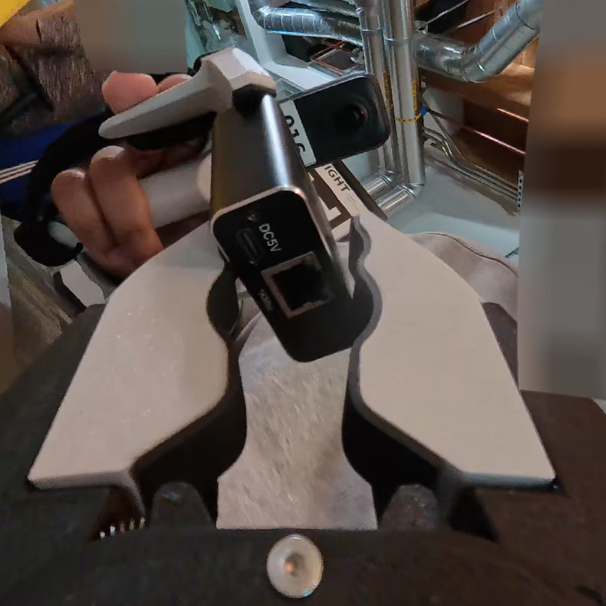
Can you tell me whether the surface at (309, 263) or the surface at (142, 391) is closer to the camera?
The surface at (142, 391).

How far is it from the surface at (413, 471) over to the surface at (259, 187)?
62 mm.

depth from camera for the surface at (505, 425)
72 mm.

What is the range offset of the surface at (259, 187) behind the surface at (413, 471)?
27 mm.

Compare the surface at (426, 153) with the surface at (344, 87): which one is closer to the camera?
The surface at (344, 87).

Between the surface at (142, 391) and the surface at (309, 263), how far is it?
47 mm.

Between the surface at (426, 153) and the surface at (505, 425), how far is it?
3881 mm.

